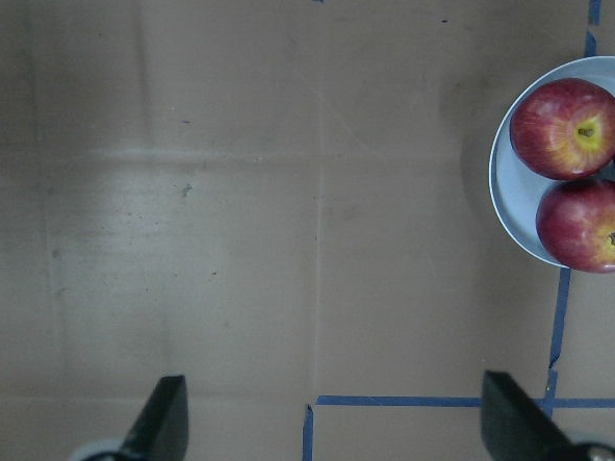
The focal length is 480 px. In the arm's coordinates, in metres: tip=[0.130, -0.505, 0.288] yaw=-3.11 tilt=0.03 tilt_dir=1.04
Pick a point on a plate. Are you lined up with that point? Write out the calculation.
Plate: pixel (518, 189)
Spot straight below the gripper: (315, 237)
Offset right in the picture ≈ 0.181 m
Offset up in the picture ≈ 0.040 m
Picture right, in the arm's axes = (cos(yaw), sin(yaw)) = (cos(-3.11), sin(-3.11)) = (-1.000, -0.032)
Picture up, in the arm's axes = (-sin(yaw), cos(yaw)) = (0.032, -1.000)
Move = offset right × picture right + offset up × picture up = 0.181 × (-1.000, -0.032) + 0.040 × (0.032, -1.000) = (-0.180, -0.046) m
Target = tip + move = (0.130, -0.505) + (-0.180, -0.046) = (-0.050, -0.551) m
Distance to move = √((-0.180)² + (-0.046)²) = 0.186 m
Lined up (within 0.02 m)? 0.186 ≥ 0.02, so no
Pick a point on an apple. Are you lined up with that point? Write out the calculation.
Apple: pixel (567, 127)
Spot straight below the gripper: (315, 237)
Offset right in the picture ≈ 0.187 m
Offset up in the picture ≈ 0.092 m
Picture right, in the arm's axes = (cos(yaw), sin(yaw)) = (cos(-3.11), sin(-3.11)) = (-1.000, -0.032)
Picture up, in the arm's axes = (-sin(yaw), cos(yaw)) = (0.032, -1.000)
Move = offset right × picture right + offset up × picture up = 0.187 × (-1.000, -0.032) + 0.092 × (0.032, -1.000) = (-0.184, -0.098) m
Target = tip + move = (0.130, -0.505) + (-0.184, -0.098) = (-0.054, -0.603) m
Distance to move = √((-0.184)² + (-0.098)²) = 0.208 m
Lined up (within 0.02 m)? 0.208 ≥ 0.02, so no
